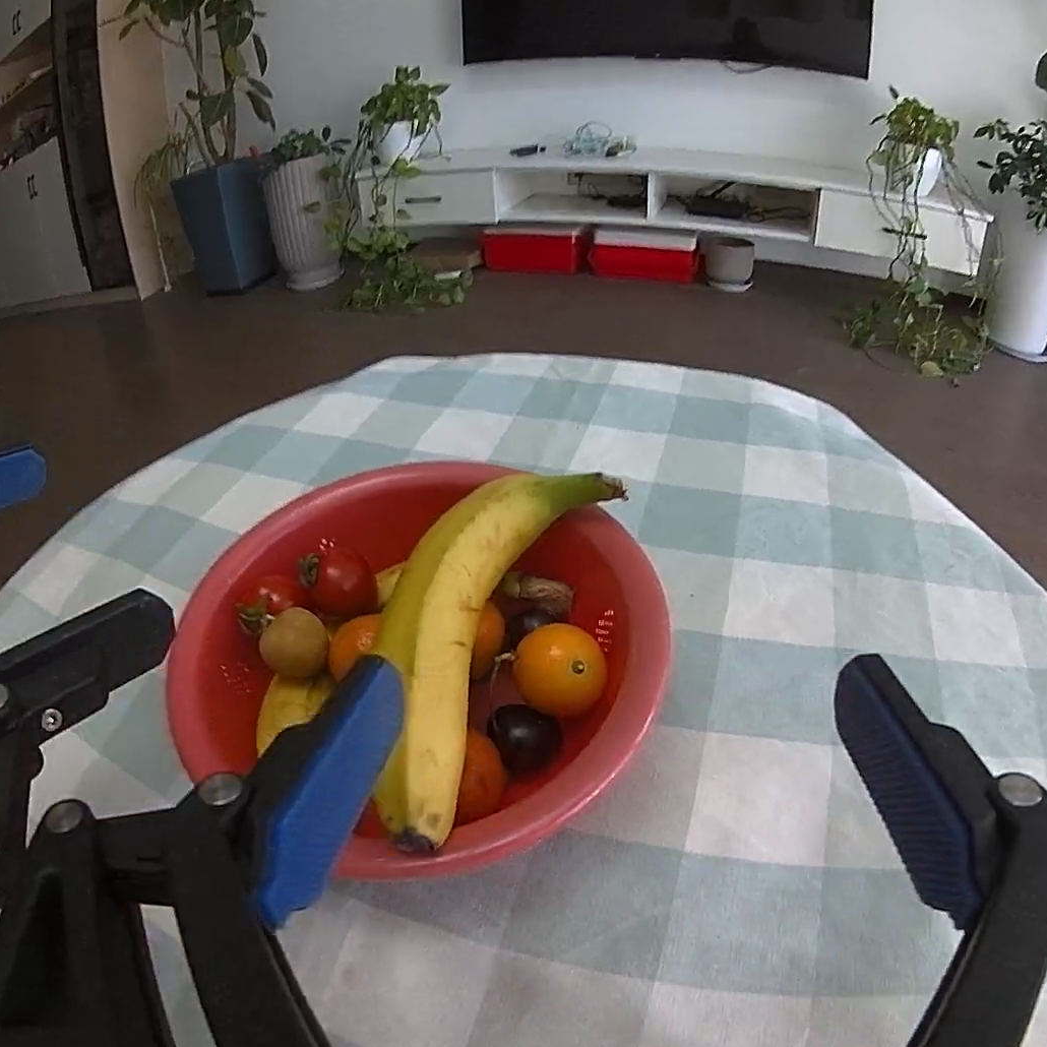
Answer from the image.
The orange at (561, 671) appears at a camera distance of 22 centimeters.
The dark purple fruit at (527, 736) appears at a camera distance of 22 centimeters.
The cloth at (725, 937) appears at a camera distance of 17 centimeters.
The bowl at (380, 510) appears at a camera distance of 28 centimeters.
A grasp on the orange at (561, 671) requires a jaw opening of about 3 centimeters.
